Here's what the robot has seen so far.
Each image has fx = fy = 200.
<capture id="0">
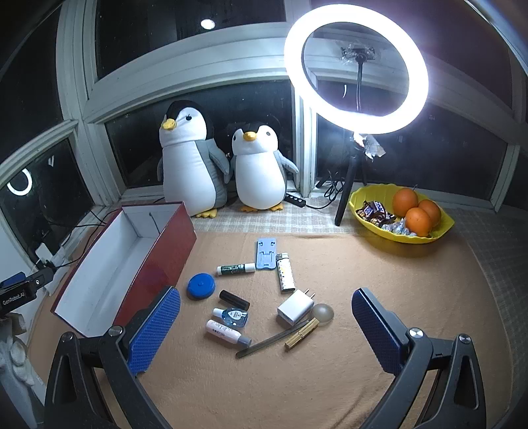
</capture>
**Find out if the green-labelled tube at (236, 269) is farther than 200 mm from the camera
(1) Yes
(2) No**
(1)

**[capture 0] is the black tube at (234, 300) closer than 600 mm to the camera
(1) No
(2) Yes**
(2)

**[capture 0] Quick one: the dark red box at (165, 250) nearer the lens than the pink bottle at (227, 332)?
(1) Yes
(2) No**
(2)

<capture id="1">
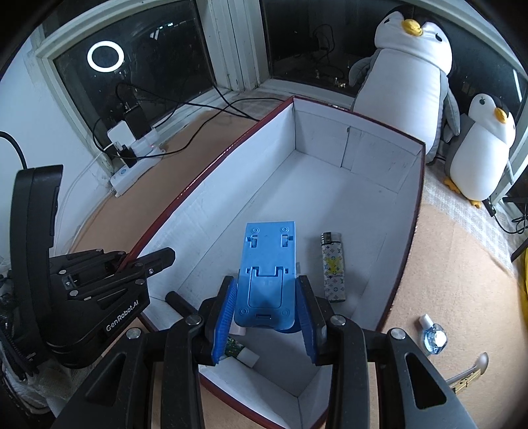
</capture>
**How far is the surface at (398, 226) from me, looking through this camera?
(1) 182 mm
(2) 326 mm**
(1)

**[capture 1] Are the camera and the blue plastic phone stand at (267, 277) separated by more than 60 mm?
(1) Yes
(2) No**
(1)

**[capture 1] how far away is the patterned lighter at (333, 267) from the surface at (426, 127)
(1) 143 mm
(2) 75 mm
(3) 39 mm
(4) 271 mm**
(4)

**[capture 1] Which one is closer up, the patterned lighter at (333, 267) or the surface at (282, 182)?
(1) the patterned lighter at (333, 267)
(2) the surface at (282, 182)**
(1)

